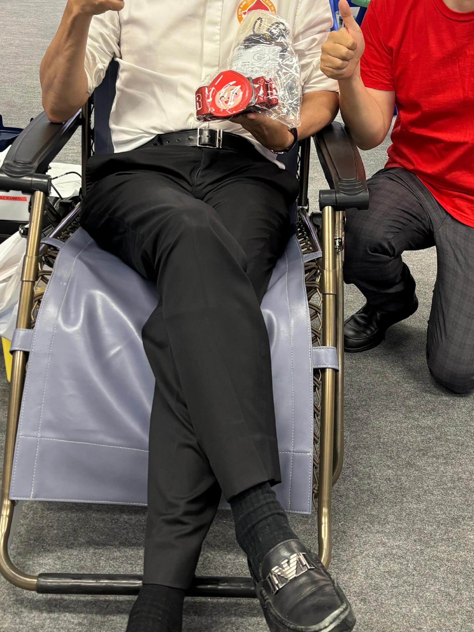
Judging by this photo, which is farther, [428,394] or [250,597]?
[428,394]

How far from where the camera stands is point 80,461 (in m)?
1.41

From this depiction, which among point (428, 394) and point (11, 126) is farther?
point (11, 126)

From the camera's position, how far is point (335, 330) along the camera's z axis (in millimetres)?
1446

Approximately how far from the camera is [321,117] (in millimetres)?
1744

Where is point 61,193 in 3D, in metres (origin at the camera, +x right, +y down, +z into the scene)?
(-0.47, -0.33, 2.24)

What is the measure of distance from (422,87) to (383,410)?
0.77m

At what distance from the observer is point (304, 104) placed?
1.75 m

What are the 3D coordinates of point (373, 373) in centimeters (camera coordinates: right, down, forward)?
(35, 15, 216)

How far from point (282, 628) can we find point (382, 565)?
456mm

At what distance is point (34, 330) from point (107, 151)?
0.62 metres

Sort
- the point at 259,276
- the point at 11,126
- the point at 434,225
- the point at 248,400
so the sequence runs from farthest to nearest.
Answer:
1. the point at 11,126
2. the point at 434,225
3. the point at 259,276
4. the point at 248,400

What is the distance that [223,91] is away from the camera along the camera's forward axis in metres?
1.44

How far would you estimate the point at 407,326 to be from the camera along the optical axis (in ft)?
7.87

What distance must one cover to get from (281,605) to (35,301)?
73 centimetres

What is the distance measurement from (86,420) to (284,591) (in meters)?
0.45

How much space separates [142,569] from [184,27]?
107 cm

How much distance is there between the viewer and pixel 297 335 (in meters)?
1.40

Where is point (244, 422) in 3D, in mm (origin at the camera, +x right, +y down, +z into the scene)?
(11, 154, 1224)

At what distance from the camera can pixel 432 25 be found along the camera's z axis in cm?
185

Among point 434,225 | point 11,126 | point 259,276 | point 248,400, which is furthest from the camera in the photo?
point 11,126

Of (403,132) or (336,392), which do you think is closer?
(336,392)

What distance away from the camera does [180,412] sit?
129cm
